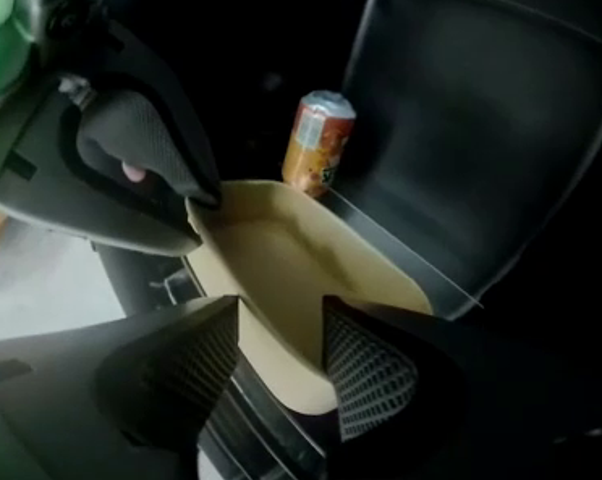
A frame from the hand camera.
Euclidean point (415,235)–point (127,214) (centimeters) = 31
foreground pick, point (453,134) vs point (447,230) = point (453,134)
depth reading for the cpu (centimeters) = no cpu visible
the orange drink can depth value (centimeters) = 24
